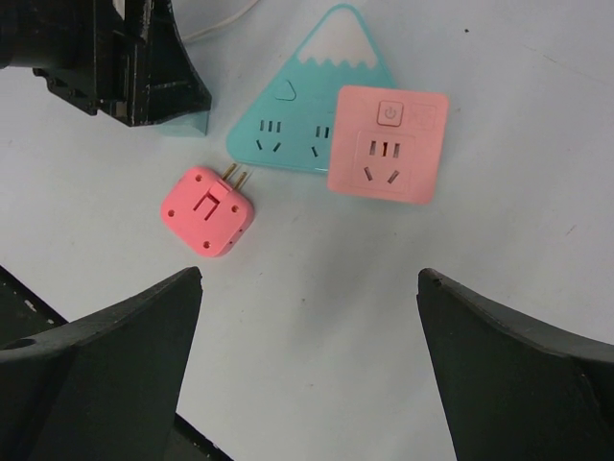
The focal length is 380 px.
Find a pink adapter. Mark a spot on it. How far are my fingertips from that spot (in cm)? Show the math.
Where the fingertips would meet: at (308, 275), depth ≈ 14.9 cm
Pink adapter: at (389, 132), depth ≈ 20.1 cm
Ahead = object depth − fingertip depth = 20.1 − 14.9 = 5.2 cm
Right of the fingertips ≈ 4.3 cm
Down from the fingertips ≈ -7.1 cm
Distance = √(ahead² + right² + down²) = √(5.2² + 4.3² + (-7.1)²) = 9.8 cm
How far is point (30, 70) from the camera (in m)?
0.350
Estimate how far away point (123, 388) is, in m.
0.088
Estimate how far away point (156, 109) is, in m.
0.252
